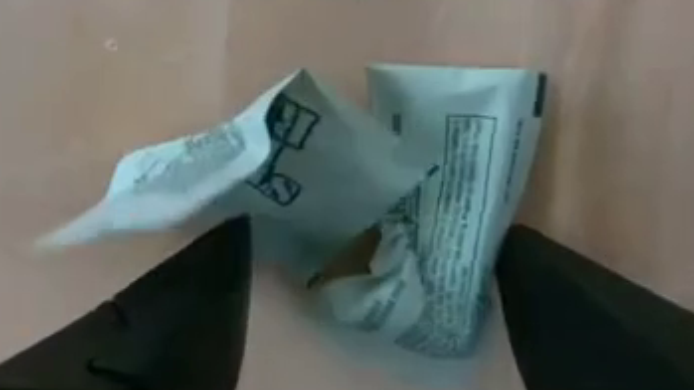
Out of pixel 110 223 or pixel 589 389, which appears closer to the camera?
pixel 589 389

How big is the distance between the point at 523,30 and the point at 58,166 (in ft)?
0.250

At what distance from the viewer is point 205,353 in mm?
81

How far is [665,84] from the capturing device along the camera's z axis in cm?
10.1

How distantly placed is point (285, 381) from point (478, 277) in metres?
0.040

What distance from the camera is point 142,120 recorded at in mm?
100

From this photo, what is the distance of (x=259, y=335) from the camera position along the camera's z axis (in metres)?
0.109

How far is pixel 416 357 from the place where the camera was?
114 mm

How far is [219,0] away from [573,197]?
64mm

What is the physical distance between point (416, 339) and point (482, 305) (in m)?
0.012

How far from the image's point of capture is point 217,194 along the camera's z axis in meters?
0.088

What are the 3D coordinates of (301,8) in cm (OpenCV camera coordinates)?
(-0.7, -2.8, 9.6)

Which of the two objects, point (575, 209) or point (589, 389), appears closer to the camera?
point (589, 389)

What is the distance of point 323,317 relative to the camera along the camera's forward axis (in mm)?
108

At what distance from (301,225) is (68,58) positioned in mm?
45

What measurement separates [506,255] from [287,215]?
3.7 centimetres

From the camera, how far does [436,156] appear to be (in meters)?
0.091

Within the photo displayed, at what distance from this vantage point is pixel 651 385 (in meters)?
0.068

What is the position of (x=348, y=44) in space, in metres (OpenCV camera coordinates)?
(0.000, -0.023, 0.098)

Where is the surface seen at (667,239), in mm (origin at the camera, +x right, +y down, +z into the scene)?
(53, 7, 108)
